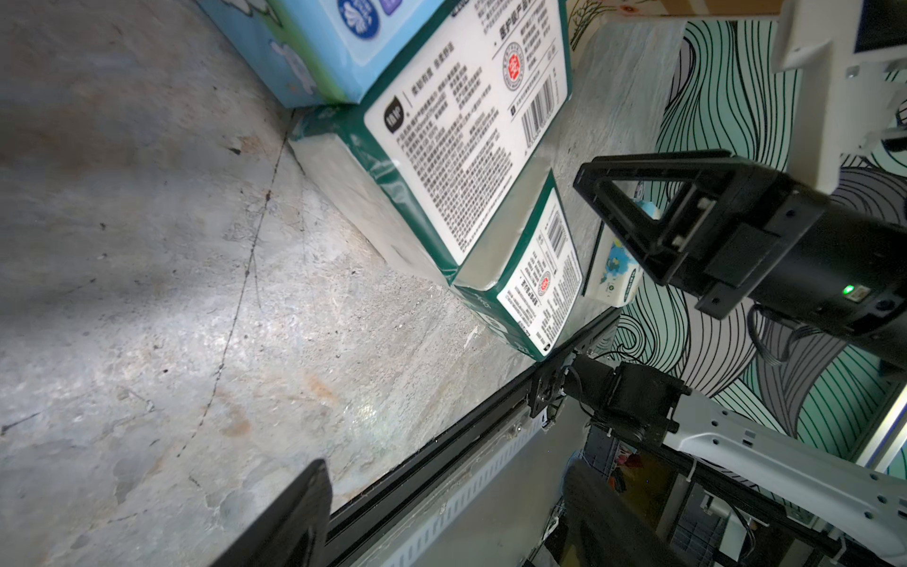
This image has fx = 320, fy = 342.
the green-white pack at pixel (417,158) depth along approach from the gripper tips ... 7 centimeters
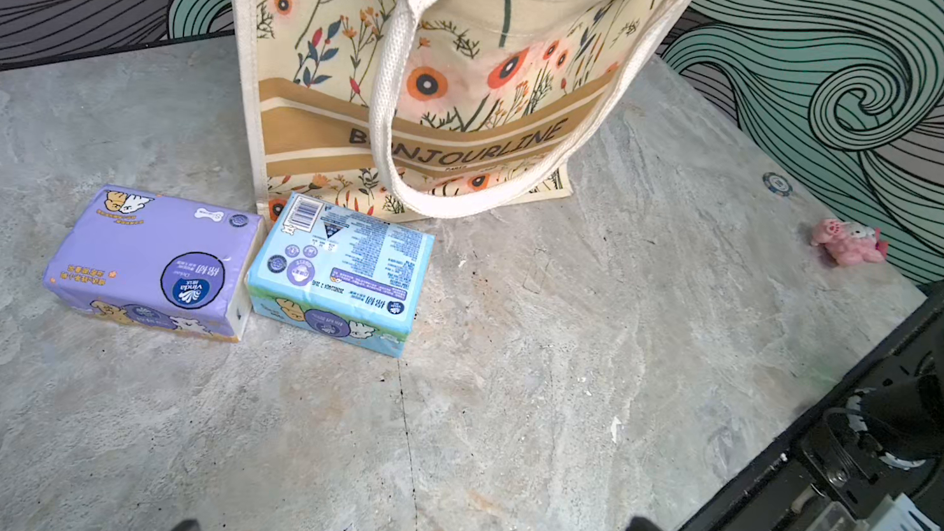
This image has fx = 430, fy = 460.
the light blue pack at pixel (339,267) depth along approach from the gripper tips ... 26 centimeters
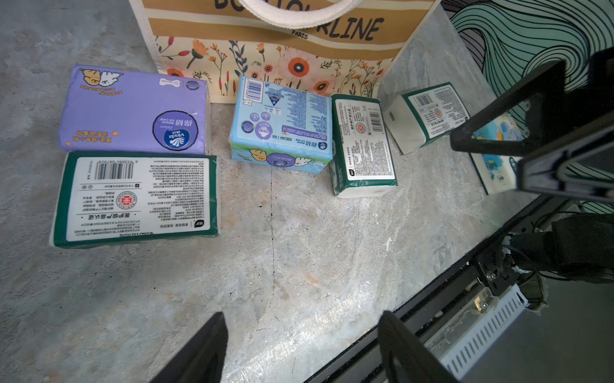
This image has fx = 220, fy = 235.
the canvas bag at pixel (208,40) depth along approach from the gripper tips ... 25 centimeters
